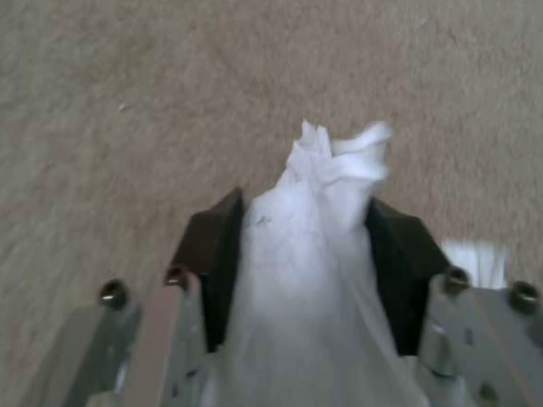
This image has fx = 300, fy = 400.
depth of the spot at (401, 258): 8 cm
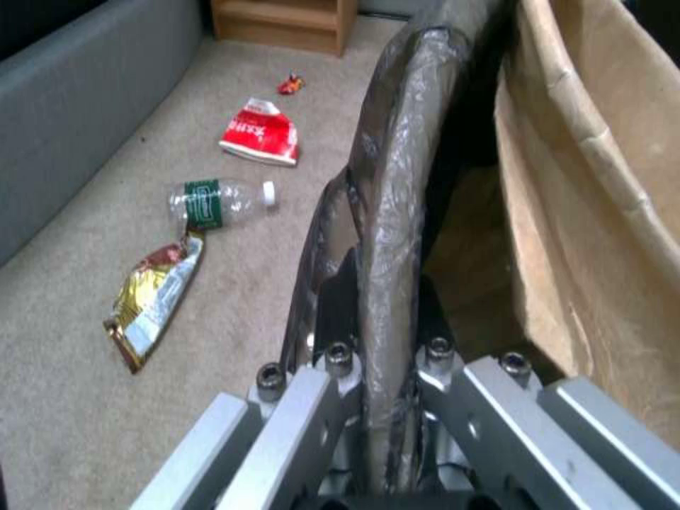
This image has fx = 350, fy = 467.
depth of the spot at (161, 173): 69 cm
